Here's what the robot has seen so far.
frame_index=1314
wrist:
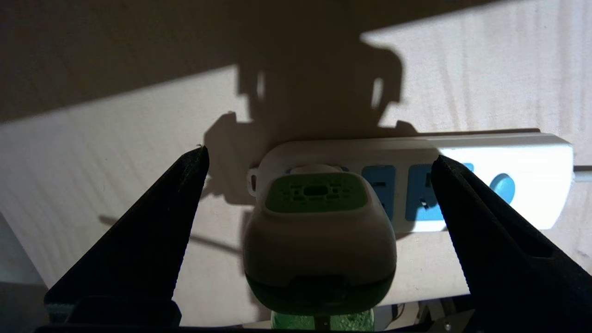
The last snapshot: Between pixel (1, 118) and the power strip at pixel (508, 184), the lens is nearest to the power strip at pixel (508, 184).
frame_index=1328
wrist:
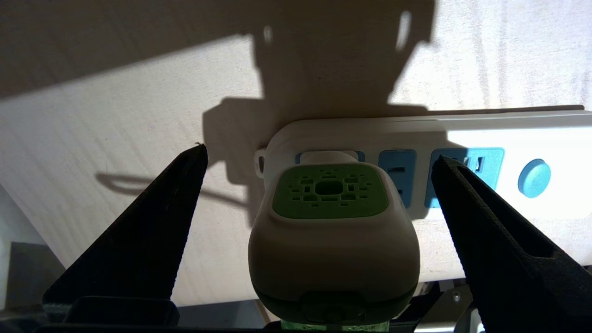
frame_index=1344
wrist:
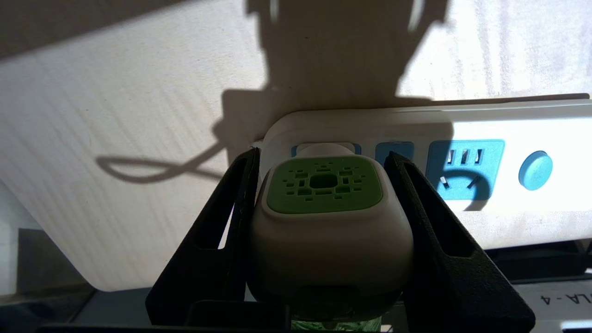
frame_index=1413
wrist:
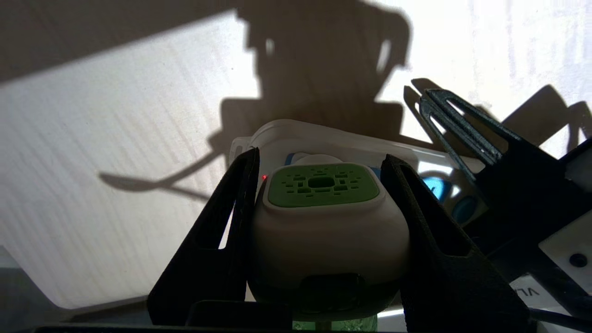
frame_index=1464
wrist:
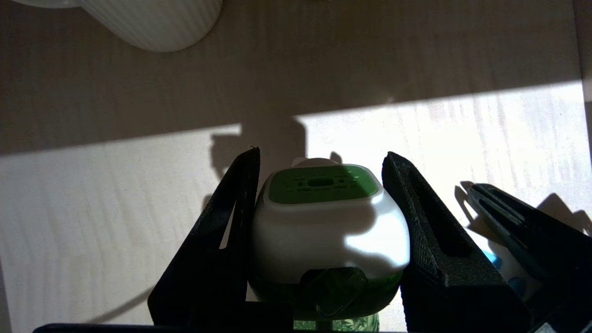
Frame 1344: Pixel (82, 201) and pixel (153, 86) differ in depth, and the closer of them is pixel (153, 86).
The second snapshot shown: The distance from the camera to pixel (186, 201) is 10.9 cm.
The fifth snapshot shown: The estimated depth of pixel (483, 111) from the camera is 24.6 cm.
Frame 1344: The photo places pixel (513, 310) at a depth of 6.6 cm.
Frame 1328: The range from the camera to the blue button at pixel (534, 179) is 15.2 cm.
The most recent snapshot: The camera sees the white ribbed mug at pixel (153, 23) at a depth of 18.5 cm.
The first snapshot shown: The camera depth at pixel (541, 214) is 17.0 cm.
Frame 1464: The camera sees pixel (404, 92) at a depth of 24.0 cm.
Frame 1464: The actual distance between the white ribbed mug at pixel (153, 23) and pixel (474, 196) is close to 26.0 cm.
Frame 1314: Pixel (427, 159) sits 15.7 cm from the camera.
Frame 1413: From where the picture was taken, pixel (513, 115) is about 20.2 cm away.
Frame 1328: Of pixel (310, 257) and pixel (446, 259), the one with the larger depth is pixel (446, 259).
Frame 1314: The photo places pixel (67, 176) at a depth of 20.0 cm.
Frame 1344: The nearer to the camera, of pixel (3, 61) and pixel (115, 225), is pixel (3, 61).
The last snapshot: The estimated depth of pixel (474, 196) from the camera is 23.5 cm.
